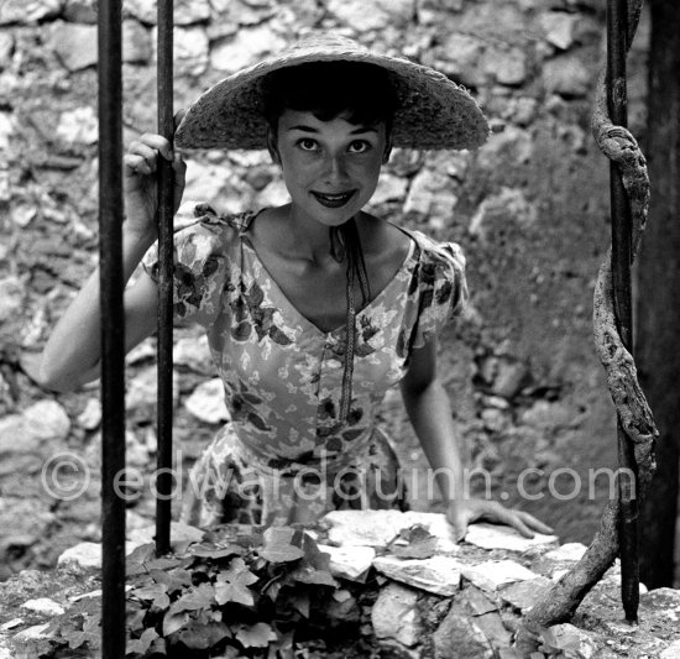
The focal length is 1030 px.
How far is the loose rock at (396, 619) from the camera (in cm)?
156.2
